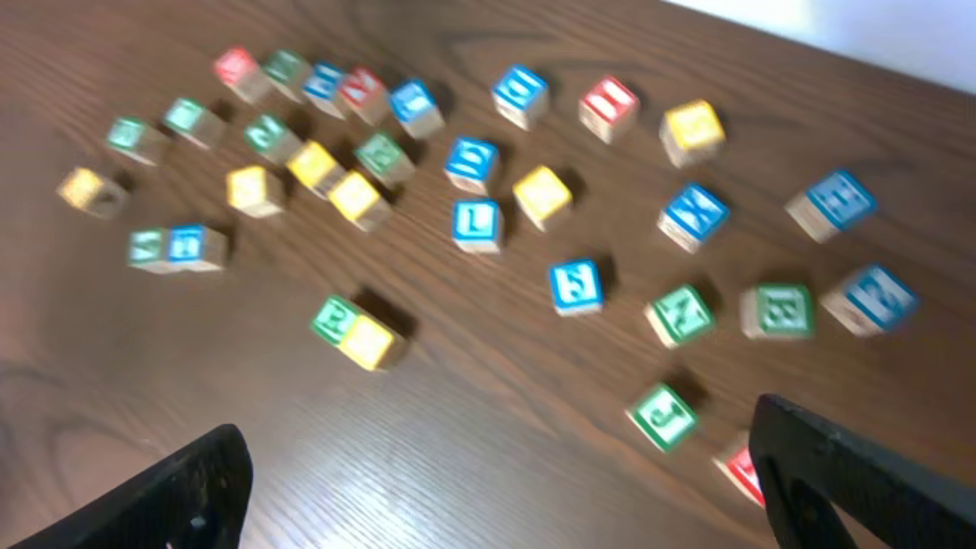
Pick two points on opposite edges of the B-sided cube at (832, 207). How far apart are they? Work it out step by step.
True span ~ 3.3 cm
Opposite edges: (817, 185), (846, 228)
Span in the image = sqrt((846 - 817)**2 + (228 - 185)**2) = 52 px
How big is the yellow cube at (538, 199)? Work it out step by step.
True span ~ 3.4 cm
Opposite edges: (525, 211), (562, 181)
Span in the image = sqrt((562 - 525)**2 + (211 - 181)**2) = 48 px
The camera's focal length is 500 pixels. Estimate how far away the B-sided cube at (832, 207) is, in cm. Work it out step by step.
Distance from the camera = focal length * true span / span in the image = 500 * 3.3 / 52 = 31.7 cm
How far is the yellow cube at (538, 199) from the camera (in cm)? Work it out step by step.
Distance from the camera = focal length * true span / span in the image = 500 * 3.4 / 48 = 35.4 cm
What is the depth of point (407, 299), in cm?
38.7
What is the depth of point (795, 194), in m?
0.351
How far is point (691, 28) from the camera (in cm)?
39.7
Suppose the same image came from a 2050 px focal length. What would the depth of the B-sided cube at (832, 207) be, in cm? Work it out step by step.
Distance from the camera = focal length * true span / span in the image = 2050 * 3.3 / 52 = 130.1 cm
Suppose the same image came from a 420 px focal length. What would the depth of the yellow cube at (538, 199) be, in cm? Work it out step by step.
Distance from the camera = focal length * true span / span in the image = 420 * 3.4 / 48 = 29.8 cm
